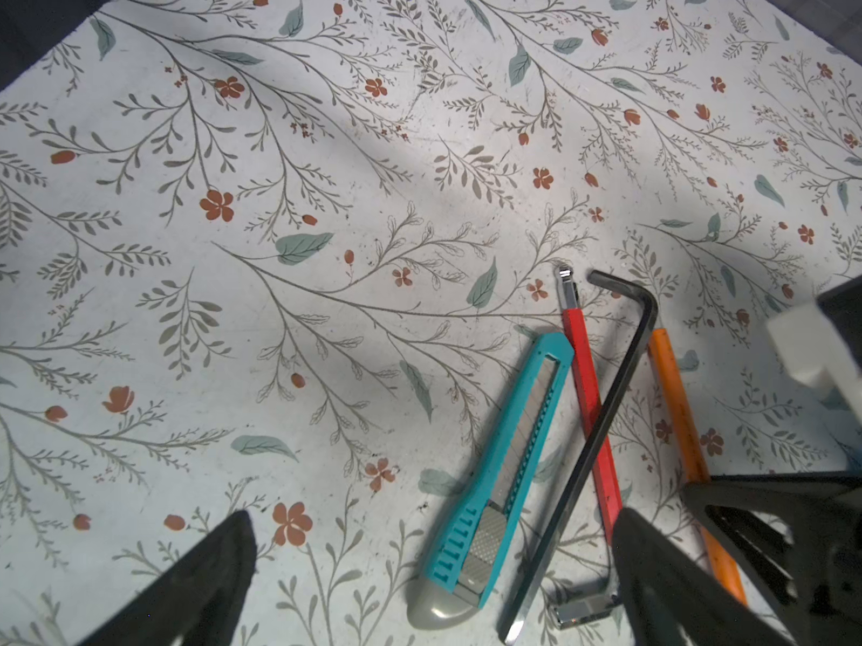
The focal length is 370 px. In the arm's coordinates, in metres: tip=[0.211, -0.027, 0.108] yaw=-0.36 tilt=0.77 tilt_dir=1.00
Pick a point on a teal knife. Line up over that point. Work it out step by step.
Teal knife: at (507, 465)
Going straight down, the gripper lands at: (390, 486)
Gap right in the picture ≈ 0.066 m
Gap up in the picture ≈ 0.008 m
Picture right, in the arm's axes = (cos(yaw), sin(yaw)) = (cos(-0.36), sin(-0.36)) = (0.936, -0.352)
Picture up, in the arm's axes = (-sin(yaw), cos(yaw)) = (0.352, 0.936)
Move = gap right × picture right + gap up × picture up = 0.066 × (0.936, -0.352) + 0.008 × (0.352, 0.936) = (0.065, -0.016) m
Goal = tip + move = (0.211, -0.027) + (0.065, -0.016) = (0.276, -0.043) m
Distance to move = √(0.065² + (-0.016)²) = 0.067 m
Lined up before moving (within 0.02 m)? 0.067 ≥ 0.02, so no
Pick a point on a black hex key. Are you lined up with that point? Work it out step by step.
Black hex key: at (608, 403)
Going straight down, the gripper lands at: (390, 486)
Gap right in the picture ≈ 0.121 m
Gap up in the picture ≈ 0.039 m
Picture right, in the arm's axes = (cos(yaw), sin(yaw)) = (cos(-0.36), sin(-0.36)) = (0.936, -0.352)
Picture up, in the arm's axes = (-sin(yaw), cos(yaw)) = (0.352, 0.936)
Move = gap right × picture right + gap up × picture up = 0.121 × (0.936, -0.352) + 0.039 × (0.352, 0.936) = (0.127, -0.006) m
Goal = tip + move = (0.211, -0.027) + (0.127, -0.006) = (0.338, -0.033) m
Distance to move = √(0.127² + (-0.006)²) = 0.127 m
Lined up (within 0.02 m)? 0.127 ≥ 0.02, so no
